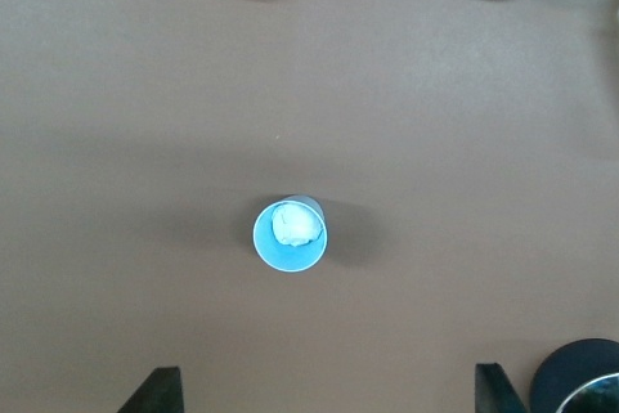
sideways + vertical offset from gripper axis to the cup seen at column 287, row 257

Left: 7.1 centimetres / down: 6.3 centimetres.

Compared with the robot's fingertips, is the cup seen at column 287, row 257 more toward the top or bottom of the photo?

Top.

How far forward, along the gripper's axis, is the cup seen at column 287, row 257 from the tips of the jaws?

Around 39.3 centimetres.

